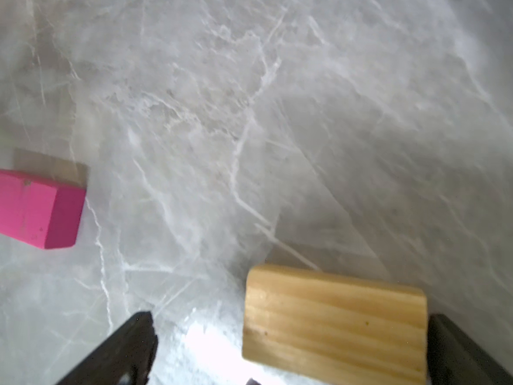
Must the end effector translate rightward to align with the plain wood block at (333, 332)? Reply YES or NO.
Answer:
YES
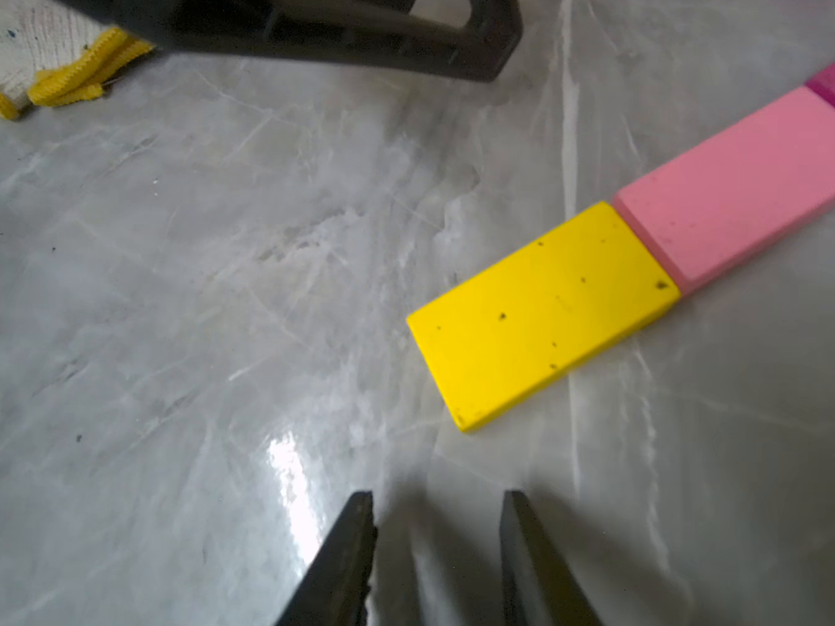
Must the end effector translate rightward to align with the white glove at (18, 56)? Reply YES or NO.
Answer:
NO
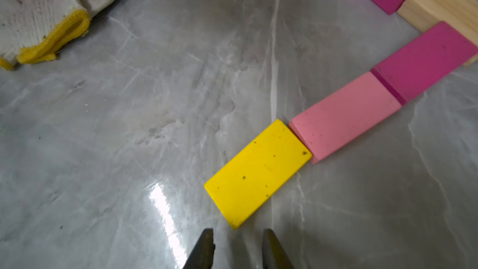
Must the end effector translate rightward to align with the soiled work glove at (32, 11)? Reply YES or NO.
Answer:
NO
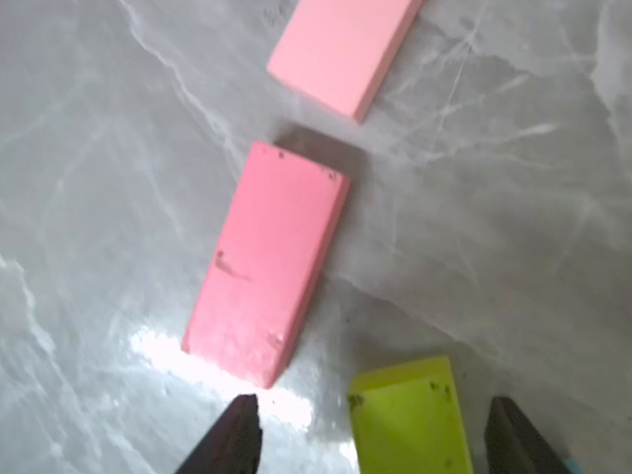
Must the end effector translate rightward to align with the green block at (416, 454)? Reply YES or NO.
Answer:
YES
